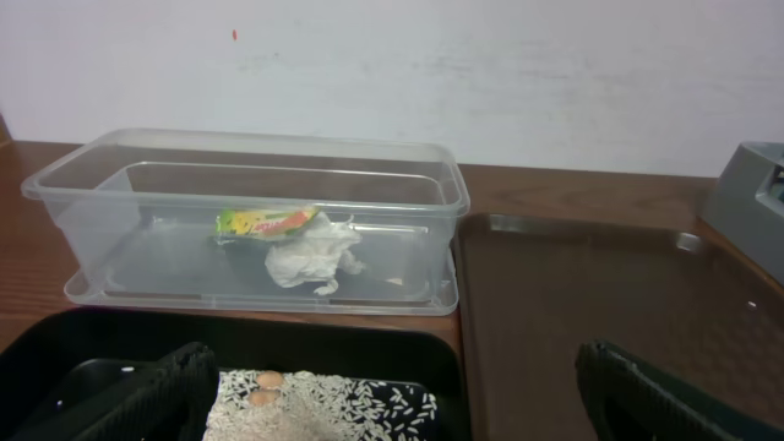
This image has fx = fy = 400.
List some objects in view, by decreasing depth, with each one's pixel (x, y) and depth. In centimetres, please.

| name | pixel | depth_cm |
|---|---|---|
| gray device | [746, 205] | 45.3 |
| brown tray | [533, 290] | 37.0 |
| white crumpled tissue | [315, 255] | 32.0 |
| yellow snack wrapper | [263, 224] | 30.1 |
| clear plastic container | [137, 210] | 28.7 |
| black plastic tray | [64, 358] | 26.5 |

